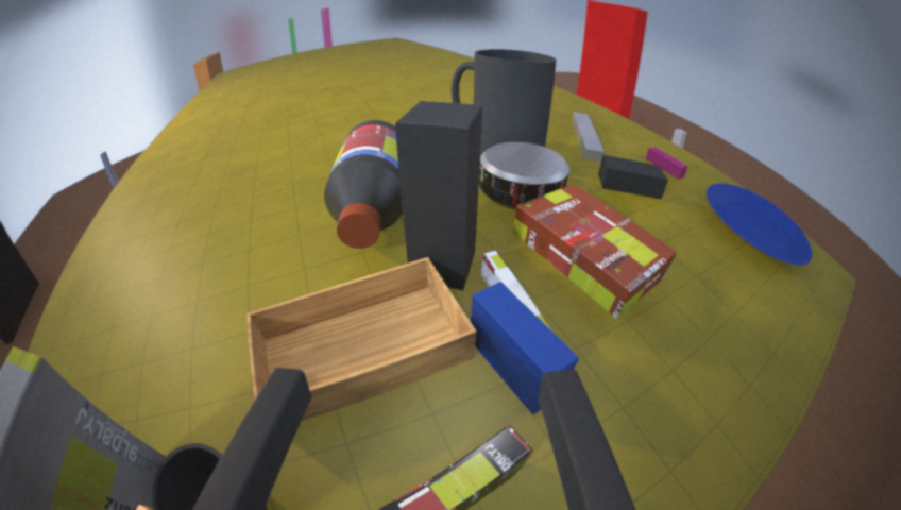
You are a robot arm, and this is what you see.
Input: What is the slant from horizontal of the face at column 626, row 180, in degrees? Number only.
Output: 90
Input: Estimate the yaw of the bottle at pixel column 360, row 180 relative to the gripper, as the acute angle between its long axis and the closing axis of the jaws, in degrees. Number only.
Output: 85
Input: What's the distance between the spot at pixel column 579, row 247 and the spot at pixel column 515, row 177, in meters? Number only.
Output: 0.09
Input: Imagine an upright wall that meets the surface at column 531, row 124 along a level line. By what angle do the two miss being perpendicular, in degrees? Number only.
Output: 89
